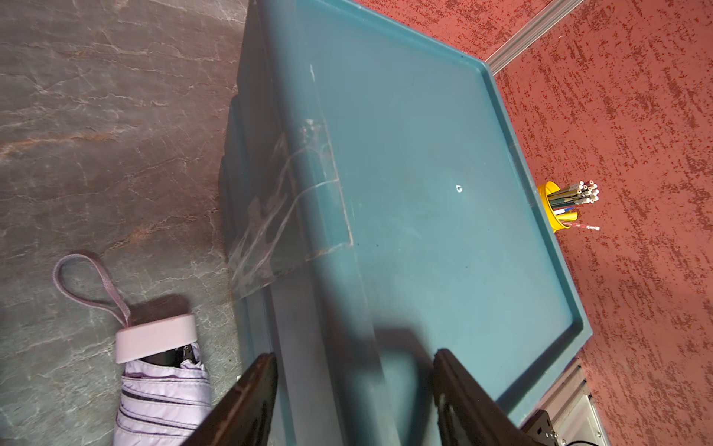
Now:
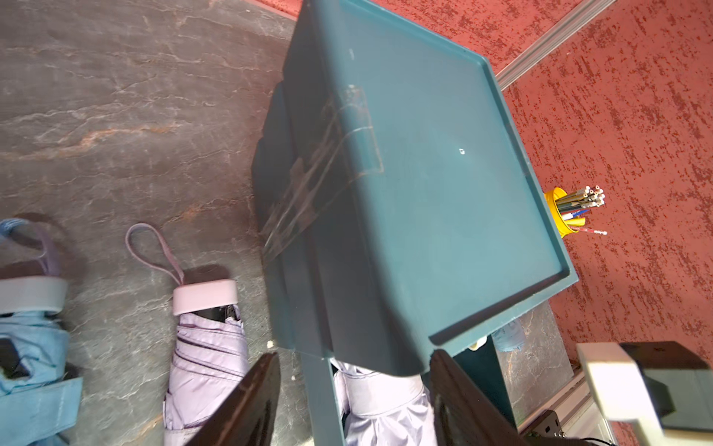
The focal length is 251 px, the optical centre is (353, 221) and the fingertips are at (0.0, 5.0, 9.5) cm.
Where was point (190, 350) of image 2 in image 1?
[137, 405]
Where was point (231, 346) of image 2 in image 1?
[188, 396]
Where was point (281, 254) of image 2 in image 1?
[245, 297]
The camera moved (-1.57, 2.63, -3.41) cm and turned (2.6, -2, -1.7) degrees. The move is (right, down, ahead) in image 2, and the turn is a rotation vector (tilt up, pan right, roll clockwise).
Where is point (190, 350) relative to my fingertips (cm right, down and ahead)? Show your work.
Match in image 1: (137, 405)
Lens distortion: small
Corrected for the turn = (137, 405) rotated by (-2.6, 2, 1.7) degrees = (139, 411)
Disparity in y = 411 − 350 = 61 px
Pixels from centre = 411 − 221 = 190 px
Depth = (focal length × move down − pixels from centre × move ahead) / disparity = (251 × 2.63 − 190 × (-3.41)) / 61 = (660.13 − (-647.9)) / 61 = 1308.03 / 61 = 21.4 cm
Right of the camera ≈ -14.0 cm
Down from the camera ≈ 10.4 cm
Offset = (right, down, depth) − fingertips = (-14.0, 10.4, 21.4) − (0.0, 5.0, 9.5) = (-14.0, 5.4, 11.9) cm
Between the fingers? no
